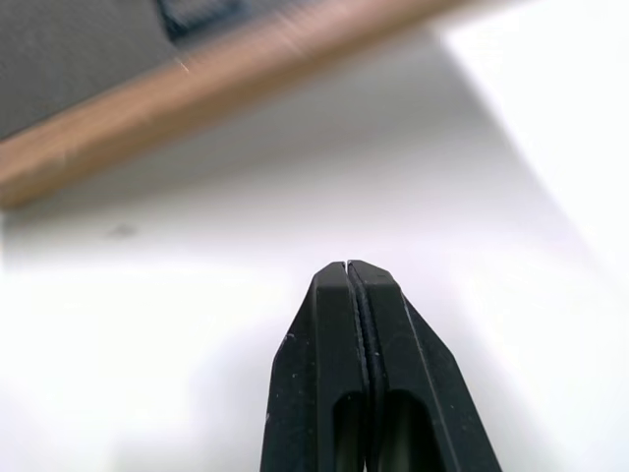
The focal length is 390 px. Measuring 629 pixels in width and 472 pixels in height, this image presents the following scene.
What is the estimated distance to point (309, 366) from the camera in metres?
0.06

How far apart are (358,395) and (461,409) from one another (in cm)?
1.6

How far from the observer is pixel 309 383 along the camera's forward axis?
2.40 inches

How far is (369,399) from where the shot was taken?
6.1 centimetres

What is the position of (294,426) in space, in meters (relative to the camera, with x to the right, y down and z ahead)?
(-0.002, 0.027, 0.055)

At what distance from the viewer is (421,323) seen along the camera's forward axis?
2.84 inches

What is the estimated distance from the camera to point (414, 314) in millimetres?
73

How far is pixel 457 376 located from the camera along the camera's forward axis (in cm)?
6.3

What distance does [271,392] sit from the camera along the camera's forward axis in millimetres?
61

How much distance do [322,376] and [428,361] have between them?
0.060 ft

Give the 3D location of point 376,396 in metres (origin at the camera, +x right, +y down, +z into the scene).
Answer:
(0.010, 0.025, 0.059)

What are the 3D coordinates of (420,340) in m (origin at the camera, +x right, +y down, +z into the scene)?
(0.019, 0.018, 0.068)

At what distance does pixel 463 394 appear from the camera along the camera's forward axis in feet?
0.20

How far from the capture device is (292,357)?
6.6 centimetres
